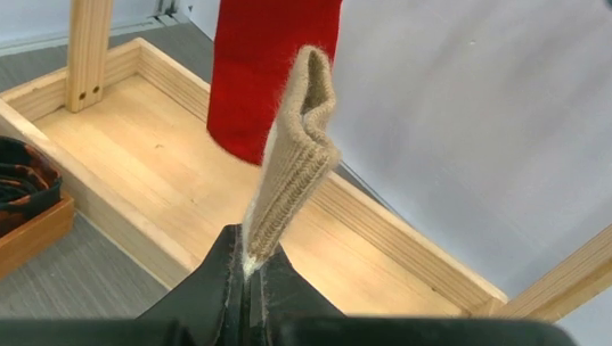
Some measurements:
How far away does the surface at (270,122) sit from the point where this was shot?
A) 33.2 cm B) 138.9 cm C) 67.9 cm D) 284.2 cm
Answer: A) 33.2 cm
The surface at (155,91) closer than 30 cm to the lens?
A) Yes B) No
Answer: B) No
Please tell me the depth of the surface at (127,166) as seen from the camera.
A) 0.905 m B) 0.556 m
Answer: B) 0.556 m
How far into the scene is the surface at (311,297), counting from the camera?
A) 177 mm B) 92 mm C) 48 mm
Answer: B) 92 mm
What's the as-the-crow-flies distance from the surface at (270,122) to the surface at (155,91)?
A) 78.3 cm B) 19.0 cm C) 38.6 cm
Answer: C) 38.6 cm
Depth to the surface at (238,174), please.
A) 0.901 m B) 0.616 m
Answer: B) 0.616 m
